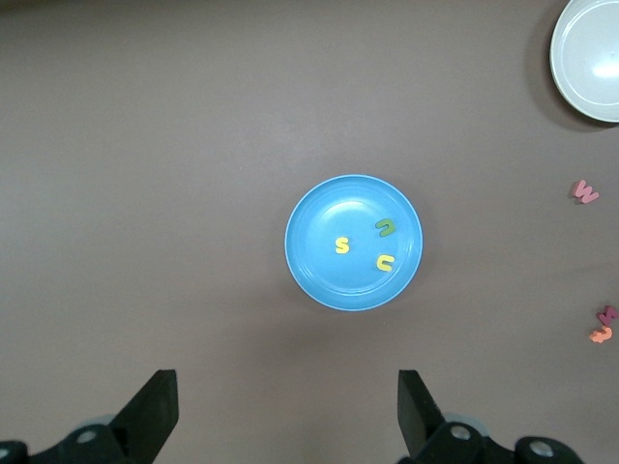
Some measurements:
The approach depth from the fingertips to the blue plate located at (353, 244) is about 393 mm.
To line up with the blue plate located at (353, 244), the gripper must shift right.
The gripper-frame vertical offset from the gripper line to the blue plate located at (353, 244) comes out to 16 mm up.
